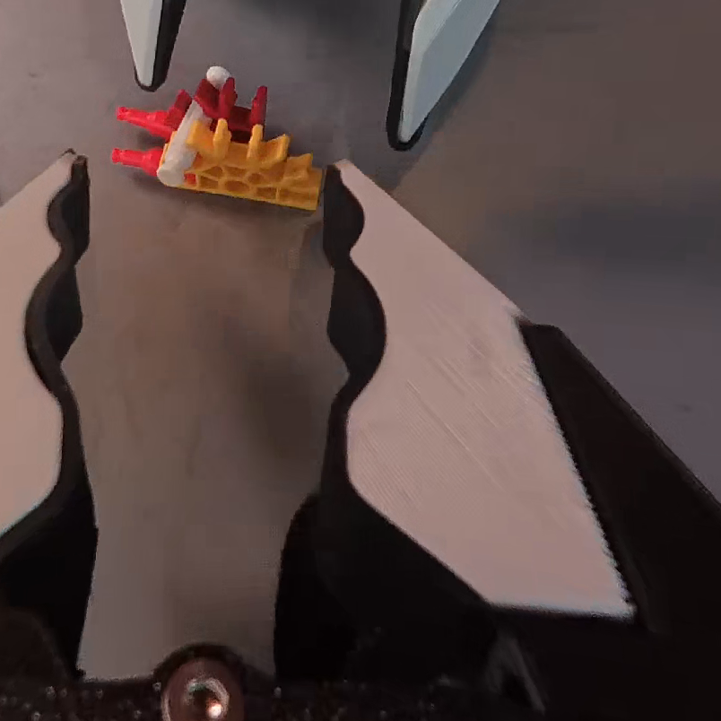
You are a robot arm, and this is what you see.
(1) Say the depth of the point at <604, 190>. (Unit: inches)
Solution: 7.0 inches, roughly.
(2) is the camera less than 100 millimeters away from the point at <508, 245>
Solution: no
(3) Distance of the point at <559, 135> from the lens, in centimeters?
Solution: Close to 18.0 centimeters.
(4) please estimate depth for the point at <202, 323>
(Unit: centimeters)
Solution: Roughly 16.4 centimeters.
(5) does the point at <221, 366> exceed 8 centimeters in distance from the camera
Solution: yes
